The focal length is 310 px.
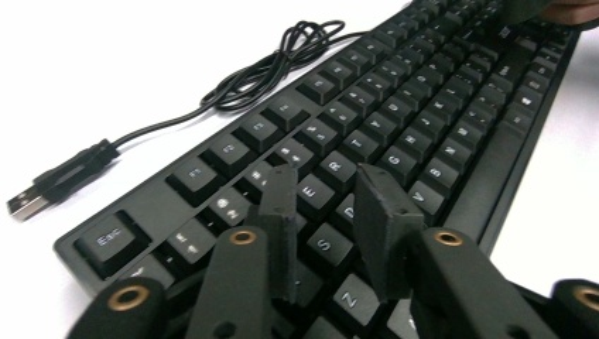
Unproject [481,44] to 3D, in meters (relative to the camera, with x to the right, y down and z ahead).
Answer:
(0.137, -0.093, 0.227)

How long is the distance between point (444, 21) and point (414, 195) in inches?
6.94

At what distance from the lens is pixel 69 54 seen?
19.5cm

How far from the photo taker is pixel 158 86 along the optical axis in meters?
0.186

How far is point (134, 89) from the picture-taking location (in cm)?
18.2

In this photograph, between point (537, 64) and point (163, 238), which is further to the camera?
point (537, 64)

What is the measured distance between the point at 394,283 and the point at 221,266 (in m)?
0.042

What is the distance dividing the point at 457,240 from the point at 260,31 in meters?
0.220

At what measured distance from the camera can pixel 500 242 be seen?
148 mm

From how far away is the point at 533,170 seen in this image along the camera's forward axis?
7.11 inches

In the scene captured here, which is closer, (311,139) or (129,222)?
(129,222)

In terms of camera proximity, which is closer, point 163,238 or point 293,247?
point 293,247

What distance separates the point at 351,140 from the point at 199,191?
0.074 metres

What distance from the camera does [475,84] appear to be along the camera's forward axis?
194 millimetres

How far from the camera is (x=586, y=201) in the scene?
0.170 meters

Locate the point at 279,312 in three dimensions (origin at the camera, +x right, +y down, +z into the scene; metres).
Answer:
(-0.006, 0.048, 0.101)

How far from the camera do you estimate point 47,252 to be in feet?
0.396
